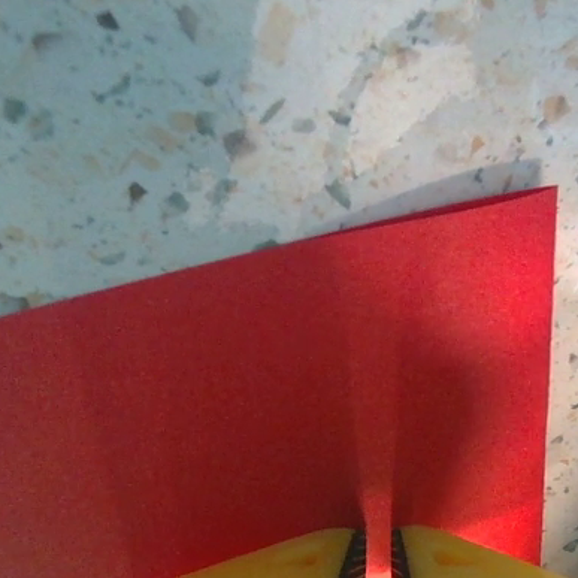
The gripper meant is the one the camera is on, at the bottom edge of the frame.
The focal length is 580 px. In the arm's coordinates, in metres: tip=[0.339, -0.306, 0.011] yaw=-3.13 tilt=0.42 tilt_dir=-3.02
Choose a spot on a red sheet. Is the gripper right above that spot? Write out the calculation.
Red sheet: pixel (217, 399)
Going straight down, the gripper lands at: (373, 551)
Gap right in the image: about -0.022 m
Gap up in the image: about 0.033 m
Image right, in the arm's axes = (cos(yaw), sin(yaw)) = (cos(-3.13), sin(-3.13)) = (-1.000, -0.012)
Image up, in the arm's axes = (-sin(yaw), cos(yaw)) = (0.012, -1.000)
Move = gap right * image right + gap up * image up = -0.022 * (-1.000, -0.012) + 0.033 * (0.012, -1.000) = (0.022, -0.033) m
Target = tip + move = (0.339, -0.306) + (0.022, -0.033) = (0.361, -0.339) m
Length of the move = sqrt(0.022^2 + (-0.033)^2) = 0.040 m
Lined up (within 0.02 m)? 0.040 >= 0.02, so no
